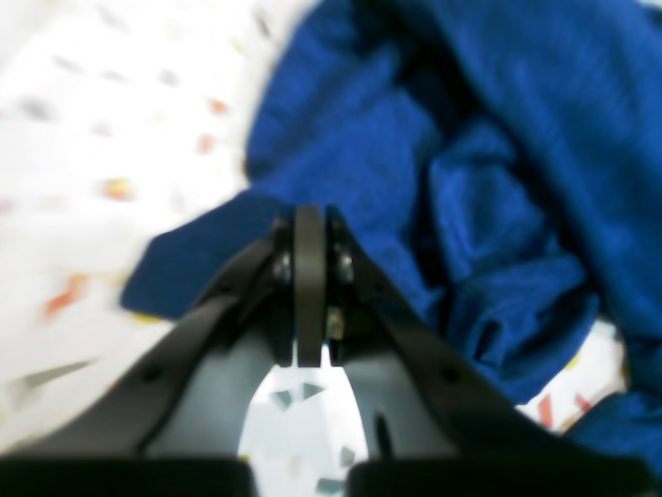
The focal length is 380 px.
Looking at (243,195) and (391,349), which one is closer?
(391,349)

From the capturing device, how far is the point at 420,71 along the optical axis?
183 millimetres

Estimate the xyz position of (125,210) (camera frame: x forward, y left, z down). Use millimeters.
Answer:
(141, 80, -15)

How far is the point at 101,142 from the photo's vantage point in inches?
5.60

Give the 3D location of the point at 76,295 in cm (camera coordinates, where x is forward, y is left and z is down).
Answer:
(12.8, 9.1, 1.7)

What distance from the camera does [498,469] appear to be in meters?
0.039

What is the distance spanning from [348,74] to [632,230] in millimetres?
146

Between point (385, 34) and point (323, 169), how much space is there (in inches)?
3.01

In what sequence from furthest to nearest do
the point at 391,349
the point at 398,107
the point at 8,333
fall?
the point at 398,107
the point at 8,333
the point at 391,349

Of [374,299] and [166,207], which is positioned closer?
[374,299]

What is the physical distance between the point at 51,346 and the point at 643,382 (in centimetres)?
25.0

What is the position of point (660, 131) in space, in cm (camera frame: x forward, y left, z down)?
(16.2, -13.5, -4.8)

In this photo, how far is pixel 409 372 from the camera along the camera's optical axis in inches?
2.54

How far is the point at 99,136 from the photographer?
0.467ft

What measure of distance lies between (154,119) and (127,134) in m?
0.012

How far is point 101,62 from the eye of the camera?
146 mm

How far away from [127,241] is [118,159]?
0.034 metres

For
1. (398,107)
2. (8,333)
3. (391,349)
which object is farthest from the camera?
(398,107)

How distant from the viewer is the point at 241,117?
6.28 inches

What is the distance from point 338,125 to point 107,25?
10.3 cm

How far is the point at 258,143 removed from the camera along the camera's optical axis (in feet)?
0.523

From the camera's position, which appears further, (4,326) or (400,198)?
(400,198)

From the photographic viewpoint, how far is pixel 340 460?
0.478ft
